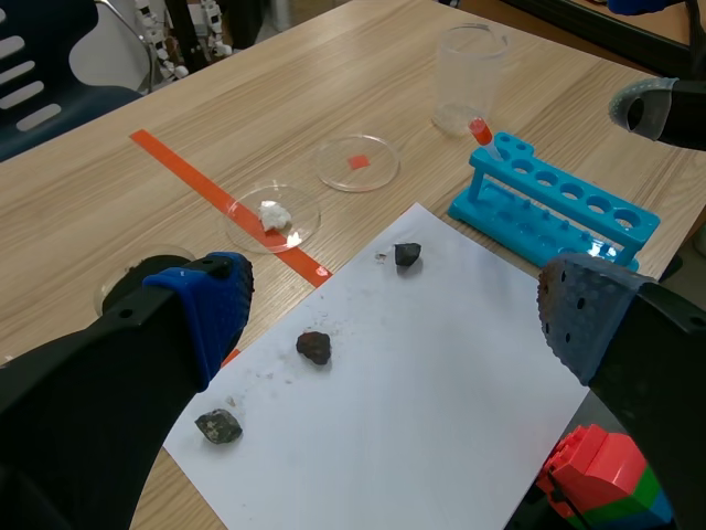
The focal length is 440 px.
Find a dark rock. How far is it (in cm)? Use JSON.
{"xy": [218, 425], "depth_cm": 28.1}
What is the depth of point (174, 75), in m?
1.783
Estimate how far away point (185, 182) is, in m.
0.455
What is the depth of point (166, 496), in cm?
27.3
